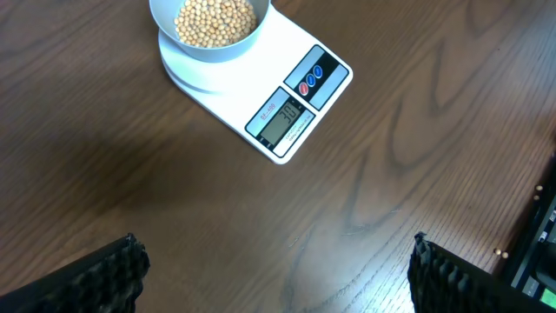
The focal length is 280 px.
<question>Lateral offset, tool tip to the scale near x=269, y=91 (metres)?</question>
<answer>Left: 0.012 meters.</answer>
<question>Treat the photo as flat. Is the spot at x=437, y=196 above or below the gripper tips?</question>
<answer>Above.</answer>
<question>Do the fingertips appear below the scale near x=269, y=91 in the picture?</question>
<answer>Yes.</answer>
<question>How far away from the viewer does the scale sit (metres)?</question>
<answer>0.330 meters.</answer>
